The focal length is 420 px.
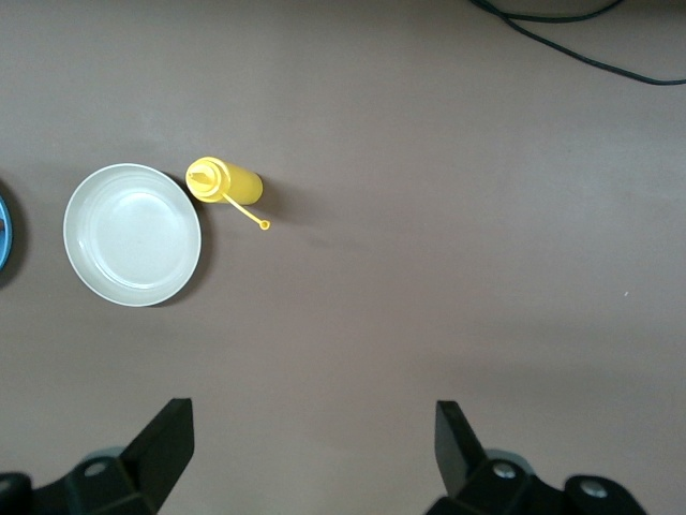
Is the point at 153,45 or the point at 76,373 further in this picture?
the point at 76,373

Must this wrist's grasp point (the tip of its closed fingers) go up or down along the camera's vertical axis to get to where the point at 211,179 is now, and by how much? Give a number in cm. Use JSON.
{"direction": "up", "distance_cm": 14.1}

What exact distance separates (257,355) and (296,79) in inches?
15.23

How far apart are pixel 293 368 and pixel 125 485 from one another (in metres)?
0.509

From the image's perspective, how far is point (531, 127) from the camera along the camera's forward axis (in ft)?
1.764

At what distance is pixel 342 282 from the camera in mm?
578

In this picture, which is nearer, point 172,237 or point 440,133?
point 440,133

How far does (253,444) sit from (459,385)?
12.49 inches

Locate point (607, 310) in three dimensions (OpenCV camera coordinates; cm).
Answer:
(35.5, 7.0, 55.9)

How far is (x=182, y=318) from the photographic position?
1.979ft

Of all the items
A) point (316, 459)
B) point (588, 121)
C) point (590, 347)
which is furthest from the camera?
point (316, 459)

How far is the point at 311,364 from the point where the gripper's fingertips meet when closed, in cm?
44.4

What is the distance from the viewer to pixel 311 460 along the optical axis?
2.022 feet

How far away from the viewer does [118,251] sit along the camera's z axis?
0.590 m

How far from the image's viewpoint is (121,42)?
1.844 ft

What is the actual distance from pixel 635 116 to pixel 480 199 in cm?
21.9

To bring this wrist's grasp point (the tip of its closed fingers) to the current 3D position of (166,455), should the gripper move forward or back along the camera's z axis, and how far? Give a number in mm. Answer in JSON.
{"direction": "back", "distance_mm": 36}

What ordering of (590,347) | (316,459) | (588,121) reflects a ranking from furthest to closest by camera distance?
(316,459) > (590,347) > (588,121)

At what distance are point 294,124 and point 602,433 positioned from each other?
60.7 cm

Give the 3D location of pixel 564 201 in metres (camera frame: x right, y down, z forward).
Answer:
(0.289, -0.077, 0.546)

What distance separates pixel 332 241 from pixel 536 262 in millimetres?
277

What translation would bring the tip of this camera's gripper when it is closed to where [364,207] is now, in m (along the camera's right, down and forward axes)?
(0.037, -0.129, 0.400)

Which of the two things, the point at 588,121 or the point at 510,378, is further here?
the point at 510,378

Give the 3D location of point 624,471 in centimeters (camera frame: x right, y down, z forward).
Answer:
(39.5, 30.1, 58.3)

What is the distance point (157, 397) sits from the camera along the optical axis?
0.622m

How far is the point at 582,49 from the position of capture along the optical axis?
0.523 metres

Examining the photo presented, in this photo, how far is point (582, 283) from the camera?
55.7 cm
